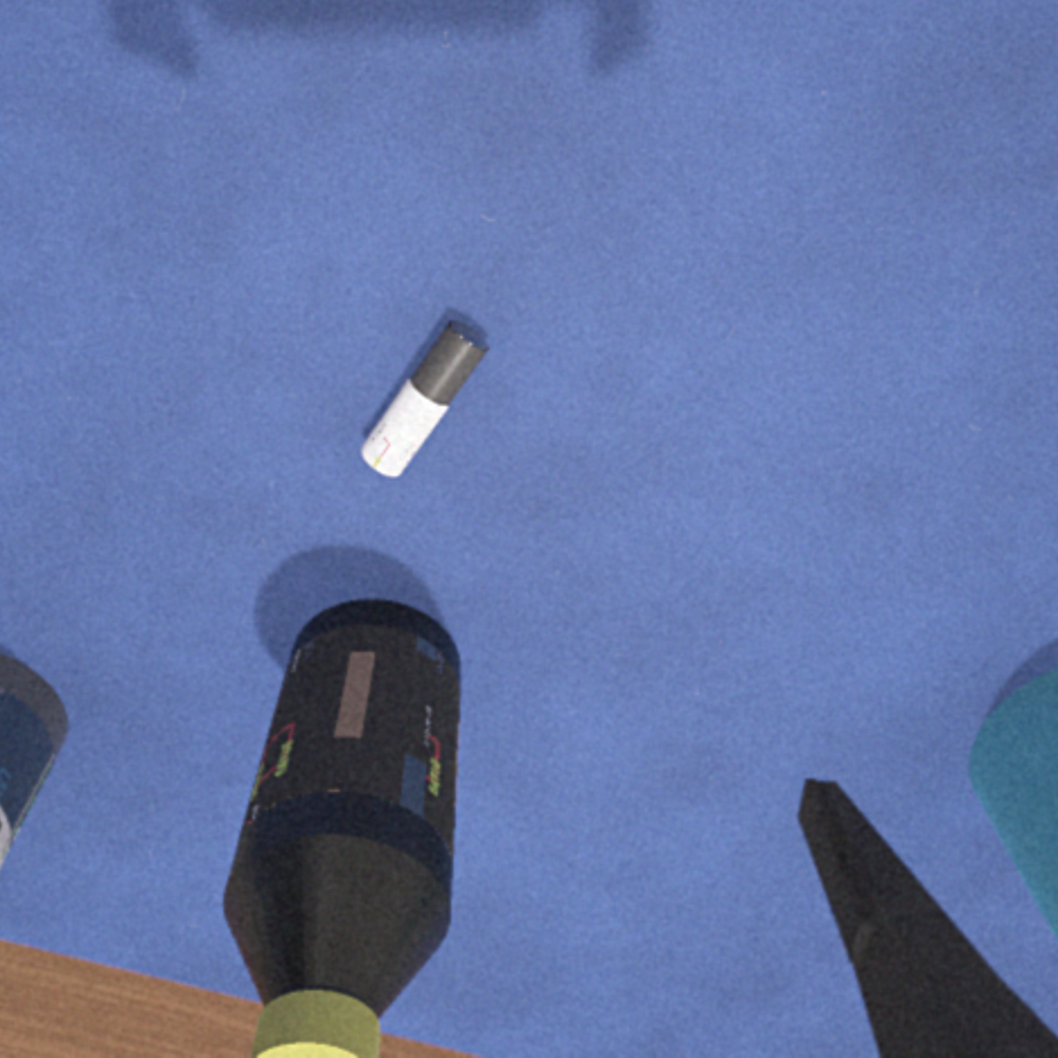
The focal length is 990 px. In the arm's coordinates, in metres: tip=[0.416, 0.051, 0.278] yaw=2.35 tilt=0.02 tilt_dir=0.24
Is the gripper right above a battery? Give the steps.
Battery: at (425, 398)
Where the gripper would land: (456, 275)
Offset right in the picture ~ -0.010 m
Offset up in the picture ~ -0.033 m
Picture right, in the arm's axes = (cos(yaw), sin(yaw)) = (cos(2.35), sin(2.35)) = (-0.703, 0.711)
Picture up, in the arm's axes = (-sin(yaw), cos(yaw)) = (-0.711, -0.703)
Move = offset right * picture right + offset up * picture up = -0.010 * (-0.703, 0.711) + (-0.033) * (-0.711, -0.703) = (0.030, 0.016) m
New position = tip + move = (0.416, 0.051) + (0.030, 0.016) = (0.446, 0.067) m
Distance to move = sqrt(0.030**2 + 0.016**2) = 0.034 m
Lined up (within 0.02 m)? 0.034 >= 0.02, so no
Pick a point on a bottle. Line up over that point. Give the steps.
Bottle: at (348, 829)
Where the gripper would land: (456, 275)
Offset right in the picture ~ -0.028 m
Offset up in the picture ~ -0.115 m
Picture right, in the arm's axes = (cos(yaw), sin(yaw)) = (cos(2.35), sin(2.35)) = (-0.703, 0.711)
Picture up, in the arm's axes = (-sin(yaw), cos(yaw)) = (-0.711, -0.703)
Move = offset right * picture right + offset up * picture up = -0.028 * (-0.703, 0.711) + (-0.115) * (-0.711, -0.703) = (0.101, 0.061) m
New position = tip + move = (0.416, 0.051) + (0.101, 0.061) = (0.517, 0.112) m
Distance to move = sqrt(0.101**2 + 0.061**2) = 0.118 m
Lined up before moving (within 0.02 m)? 0.118 >= 0.02, so no
